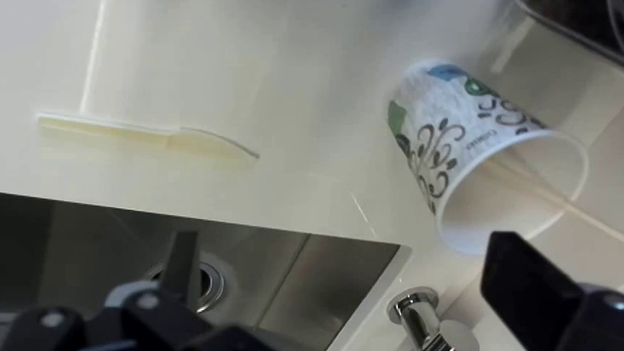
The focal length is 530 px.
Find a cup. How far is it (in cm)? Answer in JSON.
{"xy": [459, 128], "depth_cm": 29.9}
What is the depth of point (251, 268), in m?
0.47
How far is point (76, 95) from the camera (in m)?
0.33
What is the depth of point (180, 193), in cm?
39.6
